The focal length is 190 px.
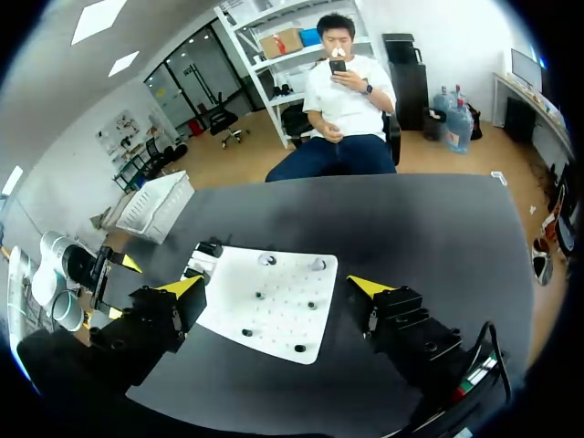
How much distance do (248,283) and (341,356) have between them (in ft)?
0.595

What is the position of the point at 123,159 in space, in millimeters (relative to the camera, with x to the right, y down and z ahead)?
(-3133, -1062, 2773)

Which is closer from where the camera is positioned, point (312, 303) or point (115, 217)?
point (312, 303)

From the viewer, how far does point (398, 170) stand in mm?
1295

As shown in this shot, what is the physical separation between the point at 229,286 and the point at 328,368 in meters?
0.203

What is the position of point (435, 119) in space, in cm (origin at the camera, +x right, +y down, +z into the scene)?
(140.1, -85.3, 117.9)

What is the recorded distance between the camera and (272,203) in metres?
0.410

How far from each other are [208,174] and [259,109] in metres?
2.082

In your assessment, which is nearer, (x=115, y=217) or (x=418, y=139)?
(x=418, y=139)

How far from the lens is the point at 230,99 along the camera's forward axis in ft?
11.368

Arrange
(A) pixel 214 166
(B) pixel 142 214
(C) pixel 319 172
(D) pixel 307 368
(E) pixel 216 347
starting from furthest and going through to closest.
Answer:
1. (A) pixel 214 166
2. (C) pixel 319 172
3. (B) pixel 142 214
4. (E) pixel 216 347
5. (D) pixel 307 368

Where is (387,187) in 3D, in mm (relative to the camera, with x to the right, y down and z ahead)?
(196, -47, 319)

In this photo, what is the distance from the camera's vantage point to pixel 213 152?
9.619 feet

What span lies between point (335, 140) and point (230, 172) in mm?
1648

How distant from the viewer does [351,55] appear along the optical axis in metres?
0.757

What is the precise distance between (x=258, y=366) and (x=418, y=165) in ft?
5.387

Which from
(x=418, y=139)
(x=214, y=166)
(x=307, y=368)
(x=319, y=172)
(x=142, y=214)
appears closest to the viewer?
(x=307, y=368)

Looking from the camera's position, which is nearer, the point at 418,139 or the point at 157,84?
the point at 418,139

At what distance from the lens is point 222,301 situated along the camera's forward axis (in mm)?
286

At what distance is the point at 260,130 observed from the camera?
2.796 metres

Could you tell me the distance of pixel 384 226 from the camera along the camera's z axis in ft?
0.893

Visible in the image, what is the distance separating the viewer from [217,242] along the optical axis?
395 mm

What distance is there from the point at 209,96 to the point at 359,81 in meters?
3.849
